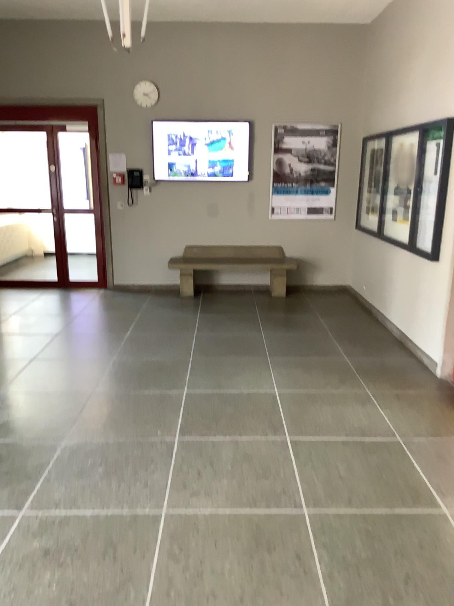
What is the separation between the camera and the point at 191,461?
2.84 m

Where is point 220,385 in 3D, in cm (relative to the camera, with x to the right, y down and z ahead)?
(-5, 68, 383)

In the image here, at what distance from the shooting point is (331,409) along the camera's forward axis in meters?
3.45

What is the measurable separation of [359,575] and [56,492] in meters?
1.51

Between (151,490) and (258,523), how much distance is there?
0.59 metres

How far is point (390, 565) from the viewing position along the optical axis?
210 cm

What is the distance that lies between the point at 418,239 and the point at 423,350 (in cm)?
100

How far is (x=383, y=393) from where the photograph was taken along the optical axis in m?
3.71

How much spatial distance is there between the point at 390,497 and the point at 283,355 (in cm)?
200

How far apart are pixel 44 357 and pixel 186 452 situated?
2.00 m

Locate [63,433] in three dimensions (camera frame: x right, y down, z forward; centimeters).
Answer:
(-101, 85, 313)

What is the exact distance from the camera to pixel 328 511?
7.97ft

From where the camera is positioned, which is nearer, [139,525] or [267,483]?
[139,525]

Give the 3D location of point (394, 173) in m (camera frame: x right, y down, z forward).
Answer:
(1.67, -1.22, 4.96)

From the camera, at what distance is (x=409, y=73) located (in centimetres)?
461

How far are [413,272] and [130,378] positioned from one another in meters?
2.74

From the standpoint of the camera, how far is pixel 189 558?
7.00 ft

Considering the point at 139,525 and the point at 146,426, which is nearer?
the point at 139,525

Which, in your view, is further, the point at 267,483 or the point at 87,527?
the point at 267,483

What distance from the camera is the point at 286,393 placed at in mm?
3707

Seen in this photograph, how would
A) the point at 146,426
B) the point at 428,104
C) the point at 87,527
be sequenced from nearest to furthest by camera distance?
1. the point at 87,527
2. the point at 146,426
3. the point at 428,104

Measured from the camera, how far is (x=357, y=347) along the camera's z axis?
4.62 meters

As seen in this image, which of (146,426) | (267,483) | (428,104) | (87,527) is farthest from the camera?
(428,104)
